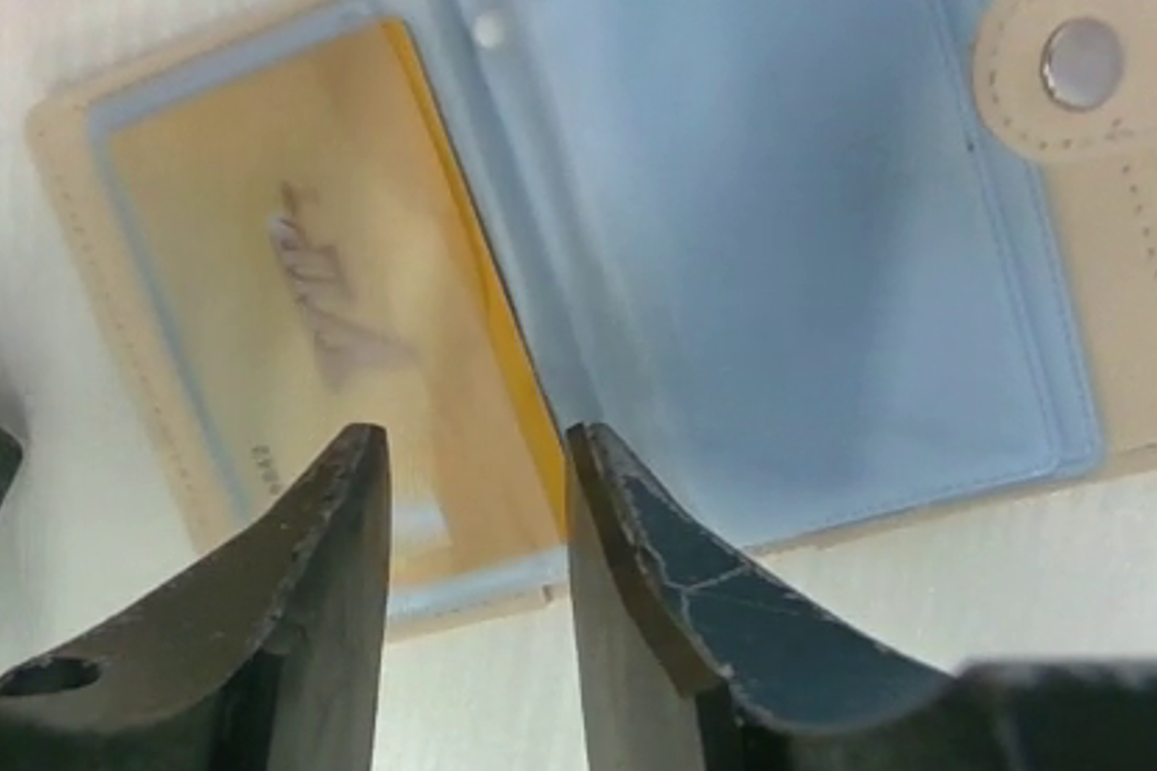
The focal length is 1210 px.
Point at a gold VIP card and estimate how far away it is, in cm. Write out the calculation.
Pixel: (324, 279)
Opposite edges: (247, 76), (433, 577)
Size in pixels = √((433 − 247)² + (577 − 76)²) = 534 px
True size ≈ 8.6 cm
Depth = focal length × true size / size in pixels = 1210 × 8.6 / 534 = 19.5 cm
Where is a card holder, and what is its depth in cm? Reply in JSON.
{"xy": [799, 257], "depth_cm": 17.4}
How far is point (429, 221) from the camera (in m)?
0.186
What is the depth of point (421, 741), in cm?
20.6
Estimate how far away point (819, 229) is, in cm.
17.2
